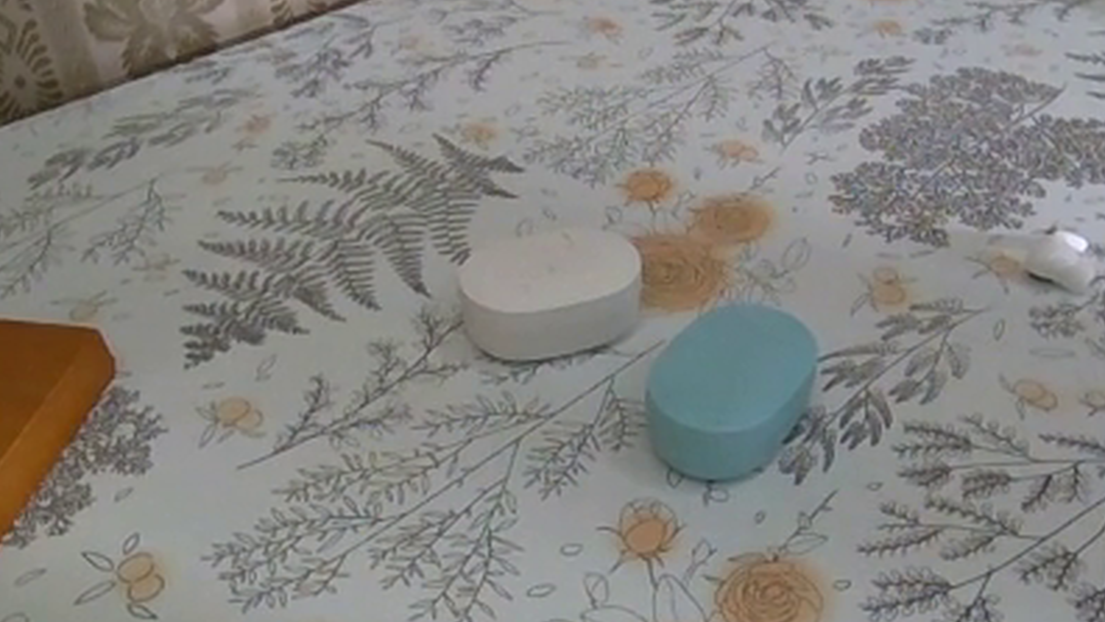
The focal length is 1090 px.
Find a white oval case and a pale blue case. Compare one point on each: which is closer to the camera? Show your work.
White oval case: at (551, 288), depth ≈ 34.0 cm
Pale blue case: at (729, 389), depth ≈ 30.6 cm
Depths: 30.6 < 34.0
Closer to the camera: pale blue case
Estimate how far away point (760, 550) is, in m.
0.29
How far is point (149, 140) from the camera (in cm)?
46.0
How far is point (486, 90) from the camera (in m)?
0.49
